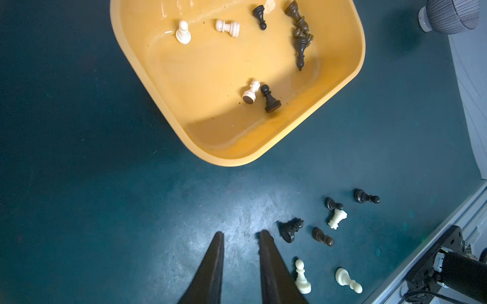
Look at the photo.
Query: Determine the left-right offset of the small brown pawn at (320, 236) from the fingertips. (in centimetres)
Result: Right: 11.0 cm
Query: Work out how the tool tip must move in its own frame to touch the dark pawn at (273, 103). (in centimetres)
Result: Right: 3.9 cm; up: 3.9 cm; forward: 14.5 cm
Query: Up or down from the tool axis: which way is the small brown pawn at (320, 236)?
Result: Down
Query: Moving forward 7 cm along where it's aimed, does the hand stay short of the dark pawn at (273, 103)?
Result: Yes
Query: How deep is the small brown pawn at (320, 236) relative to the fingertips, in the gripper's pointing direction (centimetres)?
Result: 9.7 cm
